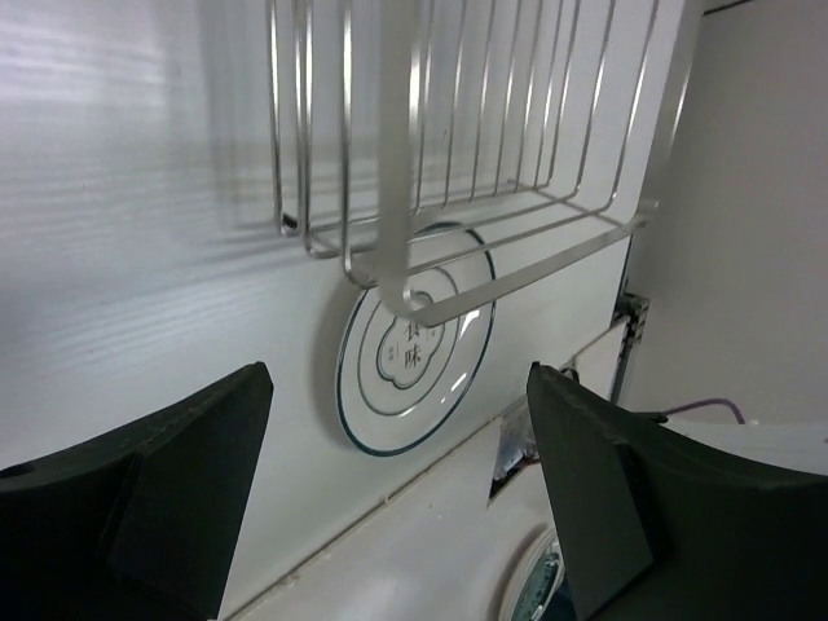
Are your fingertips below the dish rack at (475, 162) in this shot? Yes.
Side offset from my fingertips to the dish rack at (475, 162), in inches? To be in line with the dish rack at (475, 162), the fingertips should slide 2.0 inches right.
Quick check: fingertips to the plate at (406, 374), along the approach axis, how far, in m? Along where the gripper points, the separation between its tips and the plate at (406, 374) is 0.132 metres.
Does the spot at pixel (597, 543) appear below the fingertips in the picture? Yes.
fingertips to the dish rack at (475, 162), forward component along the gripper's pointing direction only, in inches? The approach depth from the fingertips to the dish rack at (475, 162) is about 9.3 inches.
